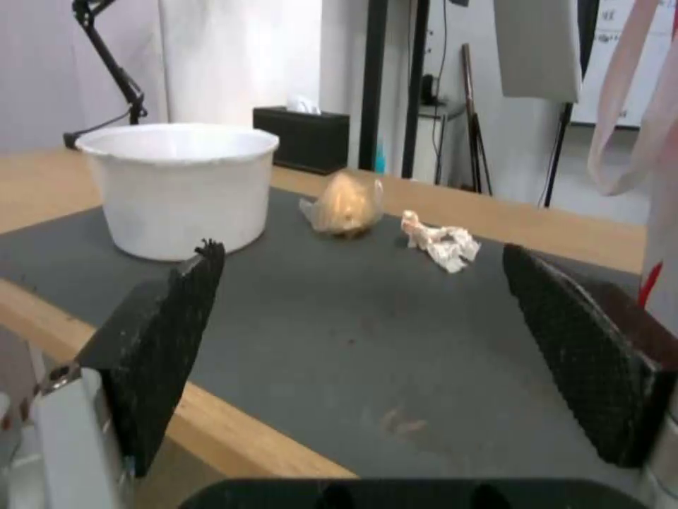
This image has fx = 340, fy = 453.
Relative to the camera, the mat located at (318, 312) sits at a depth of 33 centimetres.
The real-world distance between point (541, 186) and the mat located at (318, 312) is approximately 279 centimetres.
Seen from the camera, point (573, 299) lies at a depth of 9 centimetres.
